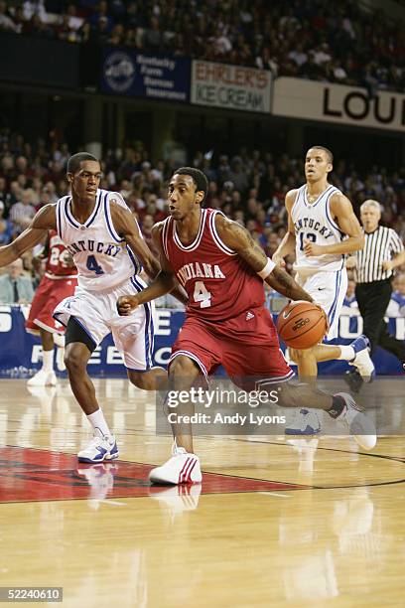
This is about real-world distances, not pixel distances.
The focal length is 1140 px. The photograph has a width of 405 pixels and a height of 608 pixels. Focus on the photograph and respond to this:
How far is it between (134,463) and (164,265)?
120 centimetres

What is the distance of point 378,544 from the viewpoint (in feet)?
14.7

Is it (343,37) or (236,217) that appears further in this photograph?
(343,37)

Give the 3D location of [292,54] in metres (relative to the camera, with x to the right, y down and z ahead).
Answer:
(2.06, -5.72, 26.14)

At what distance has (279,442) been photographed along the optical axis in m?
8.16

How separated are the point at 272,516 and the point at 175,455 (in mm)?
1055

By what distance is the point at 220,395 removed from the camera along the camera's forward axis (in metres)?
12.1

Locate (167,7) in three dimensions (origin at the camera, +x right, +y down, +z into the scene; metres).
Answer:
(-0.74, -6.20, 23.86)

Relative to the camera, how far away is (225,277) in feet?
21.1

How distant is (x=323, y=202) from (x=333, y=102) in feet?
57.5

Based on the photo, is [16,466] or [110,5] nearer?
[16,466]

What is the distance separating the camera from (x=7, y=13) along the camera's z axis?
2130 cm

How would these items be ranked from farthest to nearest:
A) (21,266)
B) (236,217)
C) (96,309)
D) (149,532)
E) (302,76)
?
(302,76), (236,217), (21,266), (96,309), (149,532)

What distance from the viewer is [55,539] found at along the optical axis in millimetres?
4352

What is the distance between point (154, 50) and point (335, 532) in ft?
63.2

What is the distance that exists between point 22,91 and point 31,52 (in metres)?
3.92

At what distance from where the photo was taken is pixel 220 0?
25625 millimetres

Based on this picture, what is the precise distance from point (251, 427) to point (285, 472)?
2.92 m

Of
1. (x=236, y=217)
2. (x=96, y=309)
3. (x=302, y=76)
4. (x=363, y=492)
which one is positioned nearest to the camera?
(x=363, y=492)

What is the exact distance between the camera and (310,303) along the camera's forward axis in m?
6.76

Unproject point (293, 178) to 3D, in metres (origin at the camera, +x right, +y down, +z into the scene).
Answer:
(2.07, -2.86, 25.98)

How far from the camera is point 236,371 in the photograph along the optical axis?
6516 mm
